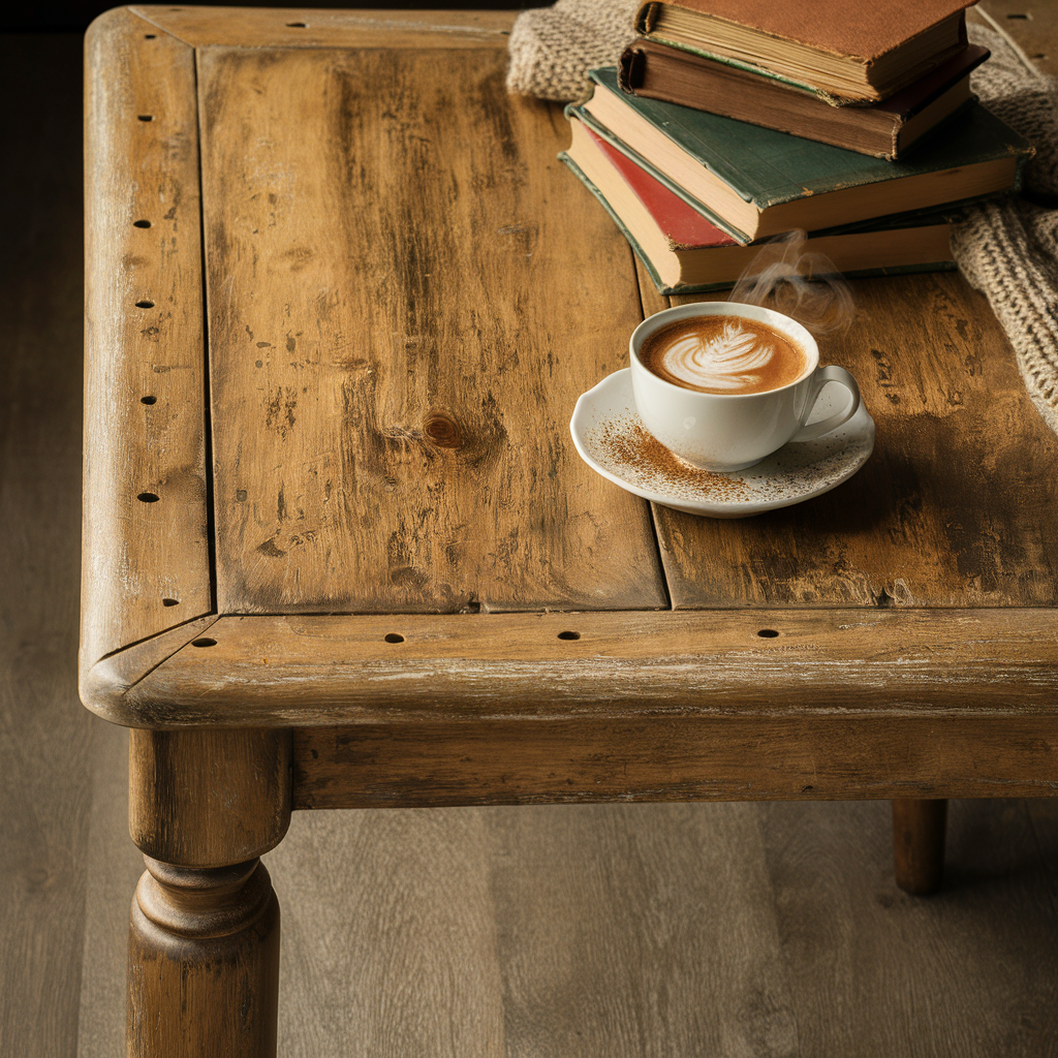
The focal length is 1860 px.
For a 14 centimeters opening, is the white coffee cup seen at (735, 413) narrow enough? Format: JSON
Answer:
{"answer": true}
